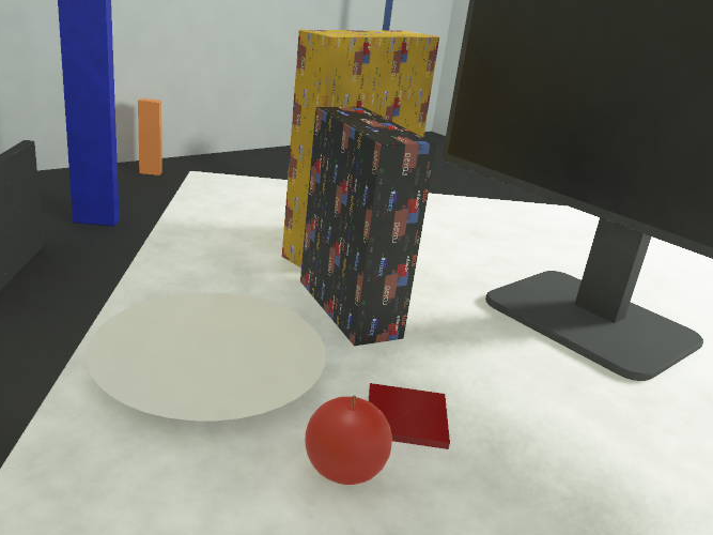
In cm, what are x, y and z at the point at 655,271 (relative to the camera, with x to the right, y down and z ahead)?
(44.8, 0.6, 102.4)

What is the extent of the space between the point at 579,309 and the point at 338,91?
40.3 cm

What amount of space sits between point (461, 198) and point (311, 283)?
514 mm

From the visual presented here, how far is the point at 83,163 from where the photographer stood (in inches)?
101.01

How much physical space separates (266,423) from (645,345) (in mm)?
459

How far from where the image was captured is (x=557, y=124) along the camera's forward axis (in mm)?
818

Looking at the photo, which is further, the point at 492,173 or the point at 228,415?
the point at 492,173

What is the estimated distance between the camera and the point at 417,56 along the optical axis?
34.17 inches

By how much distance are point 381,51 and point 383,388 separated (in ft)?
1.38

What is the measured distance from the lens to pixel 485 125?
895 mm

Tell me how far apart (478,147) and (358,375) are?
39.5 cm

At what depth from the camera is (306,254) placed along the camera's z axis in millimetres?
822

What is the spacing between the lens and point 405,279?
0.71m

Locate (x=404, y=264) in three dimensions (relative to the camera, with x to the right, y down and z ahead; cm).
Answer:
(5.0, -0.3, 70.5)

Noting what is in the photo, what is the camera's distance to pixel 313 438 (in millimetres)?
510

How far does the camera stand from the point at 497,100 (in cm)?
87.3

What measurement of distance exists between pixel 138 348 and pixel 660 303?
0.68 m

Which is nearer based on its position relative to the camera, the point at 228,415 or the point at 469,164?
the point at 228,415

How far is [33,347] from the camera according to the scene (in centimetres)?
184.8

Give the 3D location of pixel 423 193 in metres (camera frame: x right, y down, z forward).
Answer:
(0.068, -0.075, 0.676)
